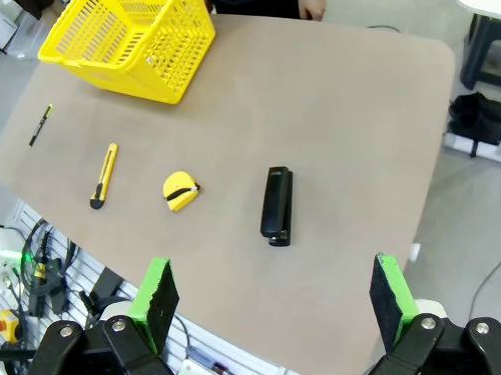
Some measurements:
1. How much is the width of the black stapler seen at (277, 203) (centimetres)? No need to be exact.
4 centimetres.
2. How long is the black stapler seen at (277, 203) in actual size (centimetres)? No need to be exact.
12 centimetres.
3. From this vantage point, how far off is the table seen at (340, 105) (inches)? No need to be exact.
24 inches.
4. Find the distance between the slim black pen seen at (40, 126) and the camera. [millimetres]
878 millimetres.
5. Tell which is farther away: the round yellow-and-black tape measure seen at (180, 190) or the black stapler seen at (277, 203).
The round yellow-and-black tape measure.
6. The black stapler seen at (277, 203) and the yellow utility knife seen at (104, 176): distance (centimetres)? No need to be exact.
40 centimetres.
